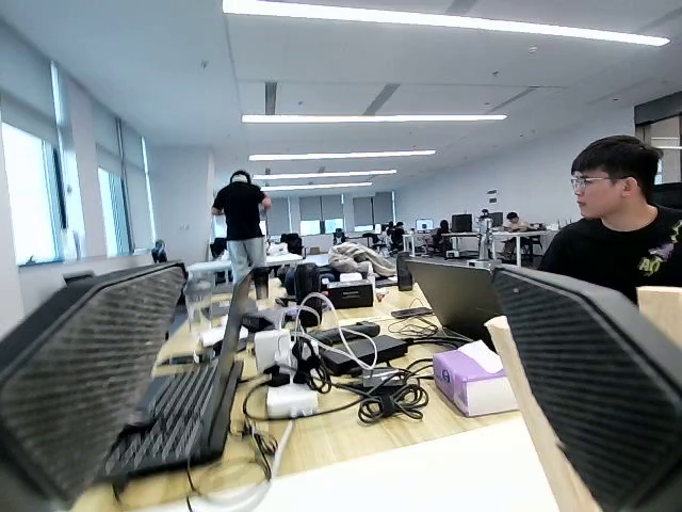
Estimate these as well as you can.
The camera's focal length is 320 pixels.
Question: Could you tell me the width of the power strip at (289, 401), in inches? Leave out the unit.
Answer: 3.5

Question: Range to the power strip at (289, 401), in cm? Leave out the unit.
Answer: 57.3

